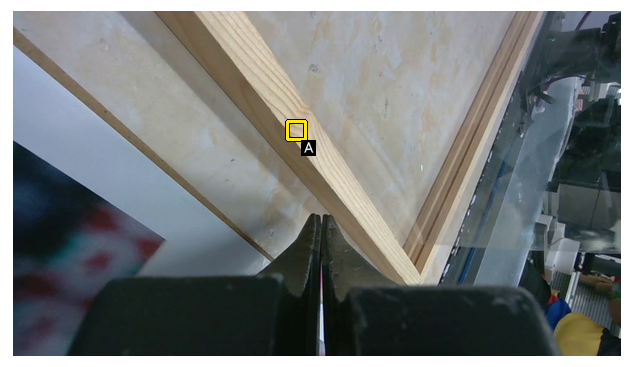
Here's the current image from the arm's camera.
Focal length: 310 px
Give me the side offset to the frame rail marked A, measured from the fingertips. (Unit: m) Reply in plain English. 0.010 m left, roughly.
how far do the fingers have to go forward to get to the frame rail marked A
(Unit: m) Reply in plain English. It's 0.012 m.
